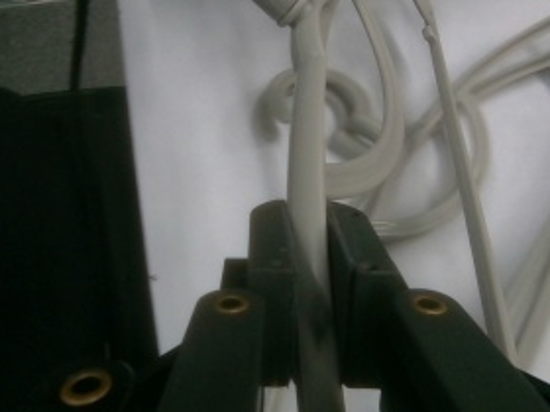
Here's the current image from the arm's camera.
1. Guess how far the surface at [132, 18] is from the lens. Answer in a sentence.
It's 11.6 inches away.
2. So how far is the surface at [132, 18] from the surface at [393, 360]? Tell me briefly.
Close to 11.8 inches.
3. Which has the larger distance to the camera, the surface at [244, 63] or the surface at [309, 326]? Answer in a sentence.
It's the surface at [244, 63].
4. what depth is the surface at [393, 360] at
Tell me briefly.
Close to 2.6 inches.
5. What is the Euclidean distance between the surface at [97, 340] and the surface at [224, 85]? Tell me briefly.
About 6.8 inches apart.
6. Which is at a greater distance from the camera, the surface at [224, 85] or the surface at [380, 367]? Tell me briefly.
Farther: the surface at [224, 85]
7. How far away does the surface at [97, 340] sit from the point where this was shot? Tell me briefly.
Roughly 9.4 inches.
